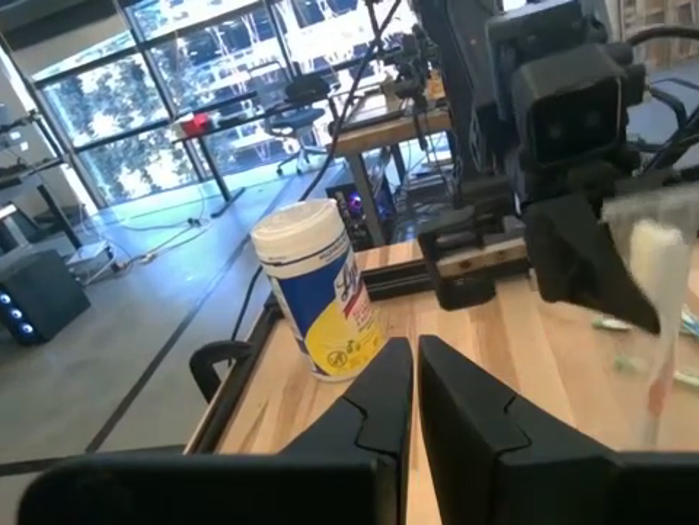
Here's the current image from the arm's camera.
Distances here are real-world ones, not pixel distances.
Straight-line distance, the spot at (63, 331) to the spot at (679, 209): 13 feet.
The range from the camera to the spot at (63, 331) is 11 feet.
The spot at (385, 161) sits 9 feet from the camera.
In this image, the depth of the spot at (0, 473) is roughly 7 feet.
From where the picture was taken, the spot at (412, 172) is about 11 feet away.
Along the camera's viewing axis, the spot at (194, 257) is 13 feet out.
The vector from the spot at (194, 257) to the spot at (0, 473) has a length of 7 feet.
